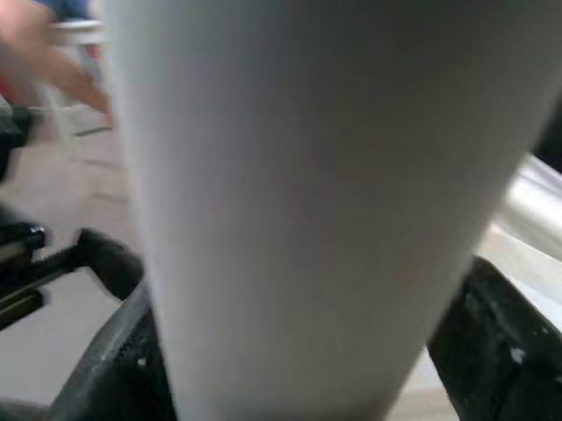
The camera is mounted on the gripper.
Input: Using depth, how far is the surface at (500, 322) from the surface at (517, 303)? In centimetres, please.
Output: Straight line: 0.5 cm.
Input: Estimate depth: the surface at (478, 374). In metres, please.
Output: 0.064 m, roughly.
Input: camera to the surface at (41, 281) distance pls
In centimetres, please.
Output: The depth is 17.1 cm.
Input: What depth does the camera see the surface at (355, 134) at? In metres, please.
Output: Maybe 0.041 m.
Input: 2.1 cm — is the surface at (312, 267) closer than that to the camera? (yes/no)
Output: No
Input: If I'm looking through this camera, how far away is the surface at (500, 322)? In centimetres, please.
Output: 6.1 cm, roughly.
